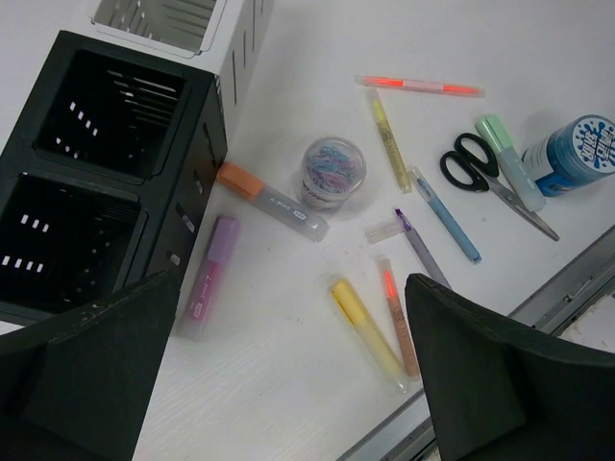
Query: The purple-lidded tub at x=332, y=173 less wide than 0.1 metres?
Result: Yes
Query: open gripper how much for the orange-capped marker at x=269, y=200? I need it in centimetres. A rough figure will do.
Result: Around 2 centimetres, I'd say.
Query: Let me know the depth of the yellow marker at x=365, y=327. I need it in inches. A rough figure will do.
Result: Depth: 14 inches.
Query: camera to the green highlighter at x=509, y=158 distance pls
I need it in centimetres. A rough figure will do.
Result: 40 centimetres.
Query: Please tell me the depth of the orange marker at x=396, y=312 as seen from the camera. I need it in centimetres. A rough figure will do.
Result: 36 centimetres, roughly.
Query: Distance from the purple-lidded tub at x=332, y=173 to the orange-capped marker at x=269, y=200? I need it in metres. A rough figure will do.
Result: About 0.07 metres.
